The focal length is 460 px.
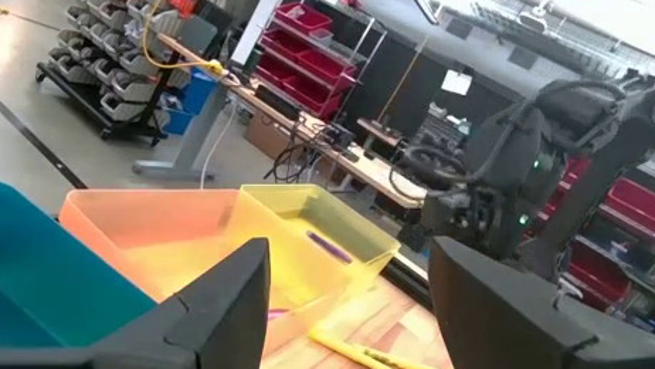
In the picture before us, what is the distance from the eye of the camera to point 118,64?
9.723 ft

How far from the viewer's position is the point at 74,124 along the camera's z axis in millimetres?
2889

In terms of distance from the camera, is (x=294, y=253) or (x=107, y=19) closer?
(x=294, y=253)

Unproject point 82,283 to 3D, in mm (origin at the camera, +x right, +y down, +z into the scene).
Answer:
(-170, 68, 311)

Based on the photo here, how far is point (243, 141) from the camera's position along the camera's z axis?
4710 millimetres

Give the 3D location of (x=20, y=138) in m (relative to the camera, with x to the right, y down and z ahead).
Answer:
(-1.654, -0.248, 2.393)

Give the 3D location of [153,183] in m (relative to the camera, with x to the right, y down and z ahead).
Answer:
(-1.072, -0.005, 2.789)

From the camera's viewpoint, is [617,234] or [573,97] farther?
[617,234]

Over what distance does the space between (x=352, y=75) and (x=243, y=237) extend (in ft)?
15.452

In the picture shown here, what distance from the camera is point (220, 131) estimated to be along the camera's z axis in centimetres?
332.2

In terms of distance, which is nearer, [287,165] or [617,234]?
[287,165]

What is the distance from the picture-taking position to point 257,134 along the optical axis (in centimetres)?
465.4

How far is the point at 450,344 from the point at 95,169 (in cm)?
277.2

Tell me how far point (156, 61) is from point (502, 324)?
2.980 metres

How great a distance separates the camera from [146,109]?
3.102 m

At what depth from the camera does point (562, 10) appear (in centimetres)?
426.4

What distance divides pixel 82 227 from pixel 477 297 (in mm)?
328

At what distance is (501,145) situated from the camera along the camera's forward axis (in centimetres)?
41.6

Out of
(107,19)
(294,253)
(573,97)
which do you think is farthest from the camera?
(107,19)

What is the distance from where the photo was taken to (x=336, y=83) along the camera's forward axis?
16.508 feet

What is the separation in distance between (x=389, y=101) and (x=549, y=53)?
1701 millimetres

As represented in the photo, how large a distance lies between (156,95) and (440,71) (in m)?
3.112

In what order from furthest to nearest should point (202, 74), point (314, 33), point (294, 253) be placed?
point (314, 33) > point (202, 74) > point (294, 253)
